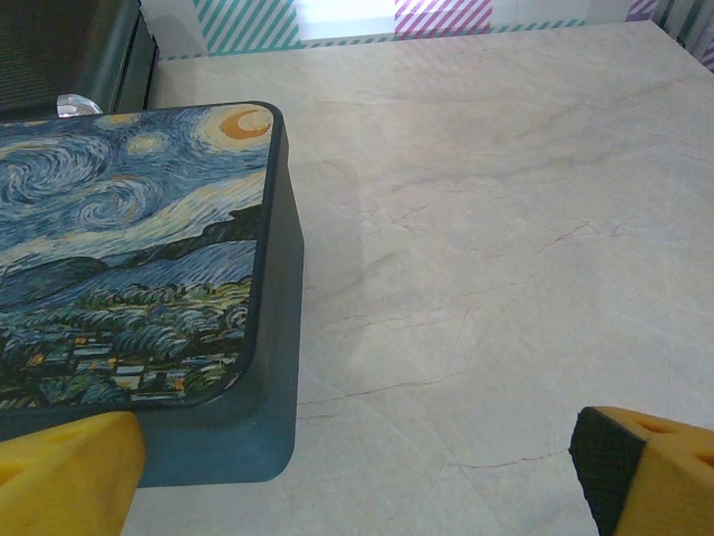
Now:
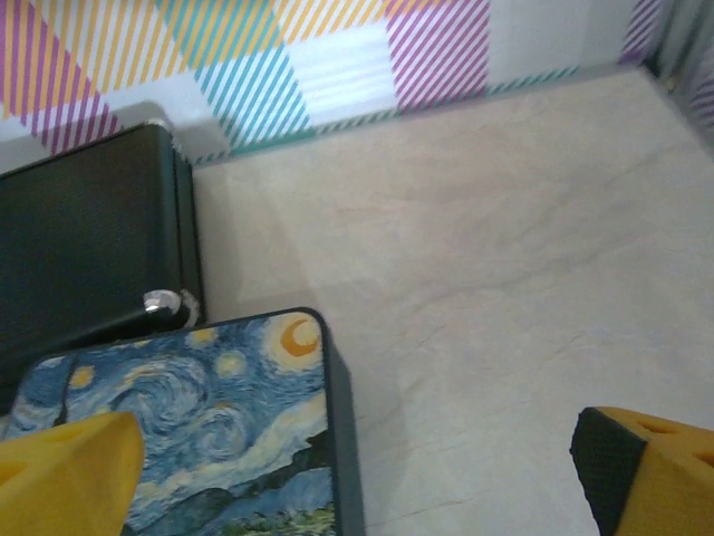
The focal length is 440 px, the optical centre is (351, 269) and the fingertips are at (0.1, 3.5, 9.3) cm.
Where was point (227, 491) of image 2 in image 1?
[98, 260]
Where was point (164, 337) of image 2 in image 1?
[67, 119]
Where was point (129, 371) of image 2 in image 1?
[8, 145]
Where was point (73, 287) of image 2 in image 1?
out of view
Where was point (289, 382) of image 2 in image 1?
[221, 160]
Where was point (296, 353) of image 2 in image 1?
[237, 136]
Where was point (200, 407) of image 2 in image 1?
[91, 178]
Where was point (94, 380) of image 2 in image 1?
out of view
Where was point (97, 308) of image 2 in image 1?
out of view
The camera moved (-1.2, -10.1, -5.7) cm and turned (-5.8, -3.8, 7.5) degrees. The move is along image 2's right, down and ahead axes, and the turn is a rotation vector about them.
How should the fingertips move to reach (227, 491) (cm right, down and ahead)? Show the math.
In image 1: (98, 260)
Lens distortion: small
Corrected for the turn = (98, 260) rotated by (5.8, 3.8, -7.5) degrees = (133, 247)
Shift in y = 247 - 491 = -244 px
Pixels from centre = 247 - 269 = -22 px
Depth = (focal length * move down - pixels from centre * move ahead) / shift = (440 * (-10.1) - (-22) * (-5.7)) / (-244) = (-4444 - 125.4) / (-244) = -4569.4 / (-244) = 18.7 cm
Right of the camera = (x - centre x) * depth / focal length = (227 - 351) * 18.7 / 440 = -5.3 cm
Down from the camera = (y - centre y) * depth / focal length = (491 - 269) * 18.7 / 440 = 9.4 cm
Offset = (right, down, depth) - fingertips = (-5.3, 9.4, 18.7) - (0.1, 3.5, 9.3) = (-5.4, 5.9, 9.4) cm
Between the fingers? no
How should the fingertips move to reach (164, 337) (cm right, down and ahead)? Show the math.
In image 1: (67, 119)
Lens distortion: small
Corrected for the turn = (67, 119) rotated by (5.8, 3.8, -7.5) degrees = (78, 112)
Shift in y = 112 - 337 = -225 px
Pixels from centre = 112 - 269 = -157 px
Depth = (focal length * move down - pixels from centre * move ahead) / shift = (440 * (-10.1) - (-157) * (-5.7)) / (-225) = (-4444 - 894.9) / (-225) = -5338.9 / (-225) = 23.7 cm
Right of the camera = (x - centre x) * depth / focal length = (164 - 351) * 23.7 / 440 = -10.1 cm
Down from the camera = (y - centre y) * depth / focal length = (337 - 269) * 23.7 / 440 = 3.7 cm
Offset = (right, down, depth) - fingertips = (-10.1, 3.7, 23.7) - (0.1, 3.5, 9.3) = (-10.2, 0.2, 14.4) cm
Between the fingers? no
